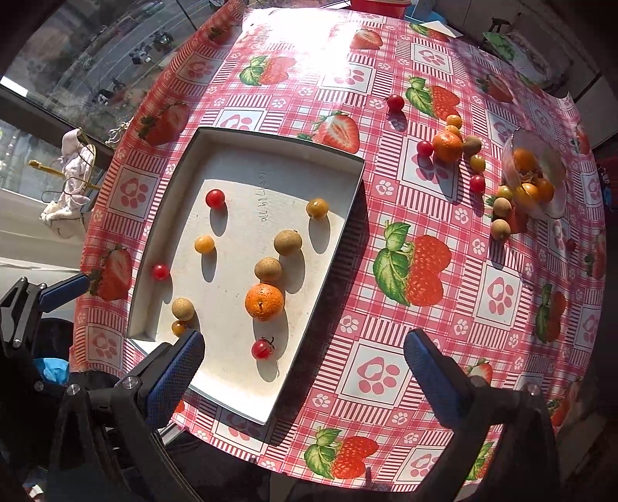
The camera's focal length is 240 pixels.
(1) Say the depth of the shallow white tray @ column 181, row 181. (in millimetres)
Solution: Around 253mm.
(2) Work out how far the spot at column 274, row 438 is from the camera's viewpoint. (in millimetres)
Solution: Around 233mm.
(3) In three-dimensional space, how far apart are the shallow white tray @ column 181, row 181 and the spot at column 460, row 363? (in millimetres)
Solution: Around 397mm.
